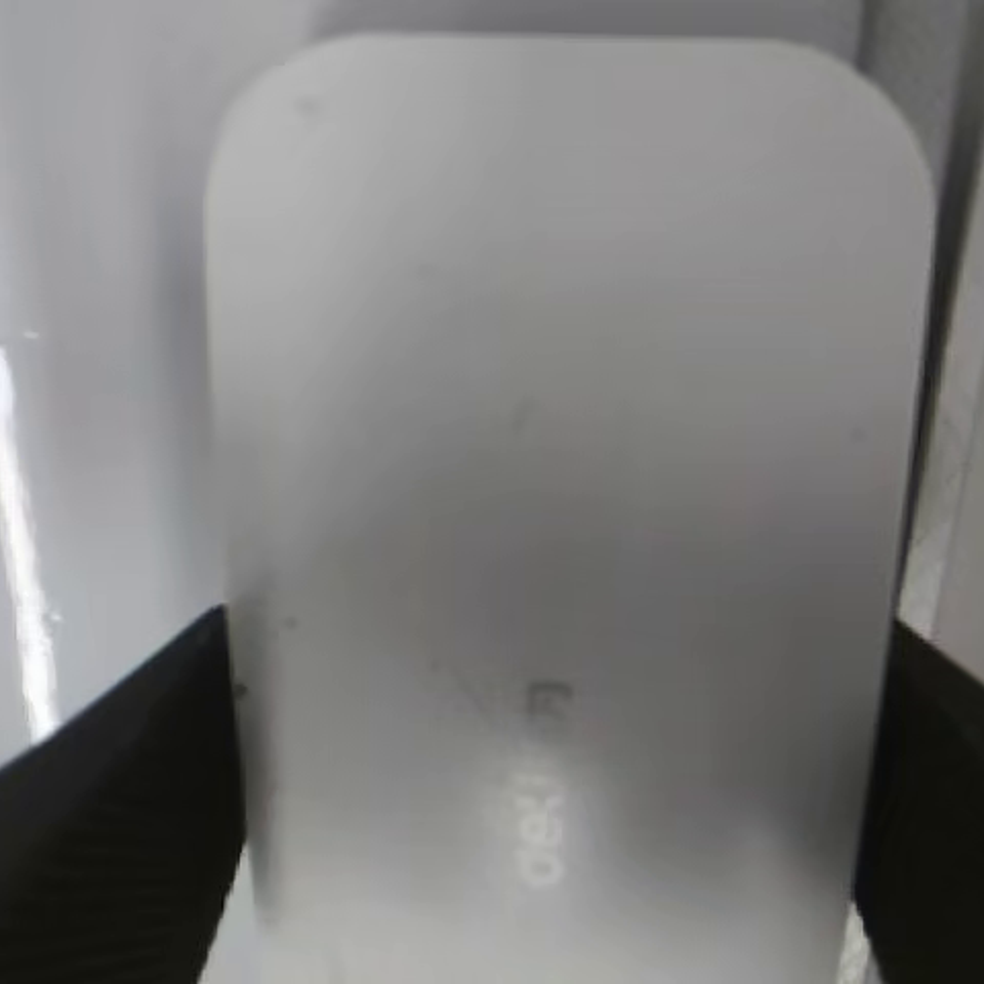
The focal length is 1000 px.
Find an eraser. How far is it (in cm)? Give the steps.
Pixel: (575, 472)
Edge pixels: (222, 492), (905, 492)
Apparent span = 905 − 222 = 683 px
Physical span ≈ 6.4 cm
Distance from the camera = focal length × physical span ÷ apparent span = 1000 × 6.4 ÷ 683 = 9.4 cm
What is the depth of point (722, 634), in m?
0.096
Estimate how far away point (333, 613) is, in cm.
9.8
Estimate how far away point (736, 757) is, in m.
0.100
